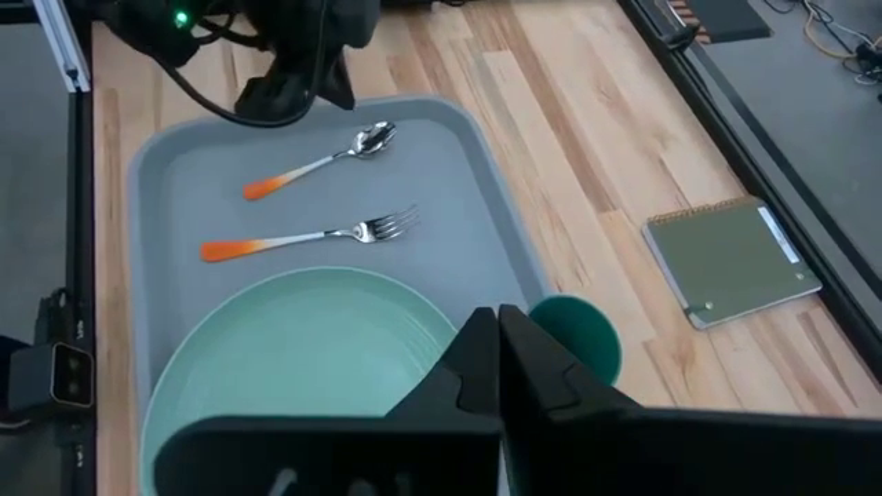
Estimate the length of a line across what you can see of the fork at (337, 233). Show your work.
Actual size ≈ 21.3 cm
Edges: (203, 257), (417, 220)
Size in the image = √((417 − 203)² + (257 − 220)²) = 217 px
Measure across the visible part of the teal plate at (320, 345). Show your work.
Actual size ≈ 23.6 cm
Edges: (148, 408), (437, 308)
Size in the image = √((437 − 148)² + (408 − 308)²) = 306 px
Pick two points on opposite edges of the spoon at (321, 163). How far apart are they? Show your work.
Actual size ≈ 18.6 cm
Edges: (247, 199), (396, 128)
Size in the image = √((396 − 247)² + (199 − 128)²) = 165 px
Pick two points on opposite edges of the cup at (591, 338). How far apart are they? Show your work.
Actual size ≈ 7.4 cm
Edges: (546, 297), (621, 364)
Size in the image = √((621 − 546)² + (364 − 297)²) = 101 px
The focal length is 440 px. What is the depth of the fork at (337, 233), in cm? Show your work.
Distance = focal length × actual size / size in the image = 440 × 21.3 / 217 = 43.2 cm
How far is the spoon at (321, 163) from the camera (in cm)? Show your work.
Distance = focal length × actual size / size in the image = 440 × 18.6 / 165 = 49.6 cm
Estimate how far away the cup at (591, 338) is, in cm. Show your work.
Distance = focal length × actual size / size in the image = 440 × 7.4 / 101 = 32.2 cm
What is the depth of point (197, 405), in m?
0.343
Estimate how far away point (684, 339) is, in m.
0.463
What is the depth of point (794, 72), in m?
2.189
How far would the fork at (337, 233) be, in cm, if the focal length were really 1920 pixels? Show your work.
Distance = focal length × actual size / size in the image = 1920 × 21.3 / 217 = 188.5 cm
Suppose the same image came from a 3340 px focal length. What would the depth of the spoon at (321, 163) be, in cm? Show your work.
Distance = focal length × actual size / size in the image = 3340 × 18.6 / 165 = 376.5 cm
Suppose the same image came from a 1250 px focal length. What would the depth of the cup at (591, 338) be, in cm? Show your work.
Distance = focal length × actual size / size in the image = 1250 × 7.4 / 101 = 91.6 cm
